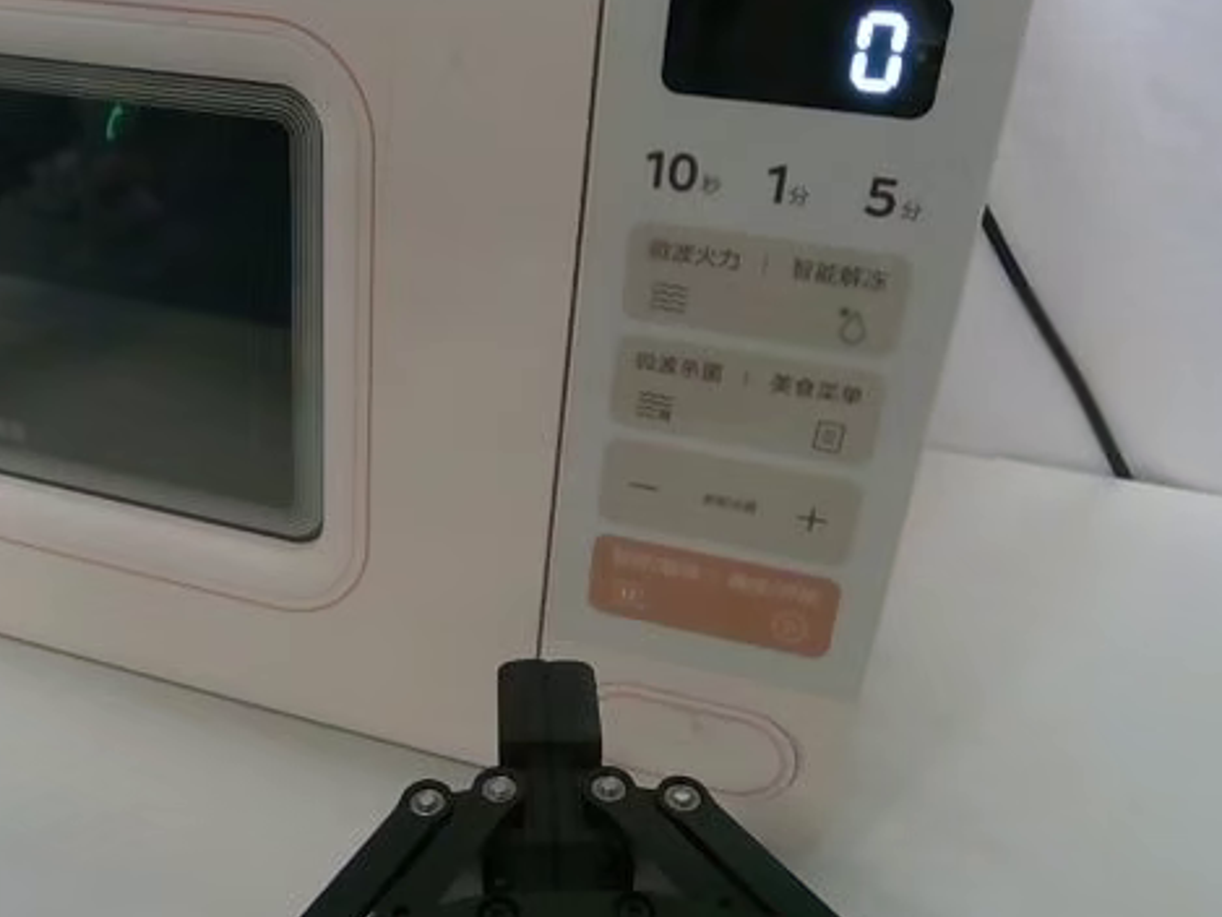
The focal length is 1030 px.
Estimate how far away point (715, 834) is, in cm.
13.1
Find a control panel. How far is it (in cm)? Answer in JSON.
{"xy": [769, 303], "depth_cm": 21.9}
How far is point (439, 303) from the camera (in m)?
0.24
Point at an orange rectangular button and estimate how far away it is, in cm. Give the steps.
Position in the image: (715, 600)
Opposite edges: (591, 571), (834, 620)
Size in pixels = sqrt((834 - 591)**2 + (620 - 571)**2) = 248 px
Physical size ~ 5.9 cm
Depth = focal length * physical size / size in pixels = 1030 * 5.9 / 248 = 24.5 cm
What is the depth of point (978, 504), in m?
0.48
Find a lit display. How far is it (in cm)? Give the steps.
Position in the image: (809, 45)
Opposite edges: (665, 31), (943, 56)
Size in pixels = sqrt((943 - 665)**2 + (56 - 31)**2) = 279 px
Physical size ~ 5.3 cm
Depth = focal length * physical size / size in pixels = 1030 * 5.3 / 279 = 19.6 cm
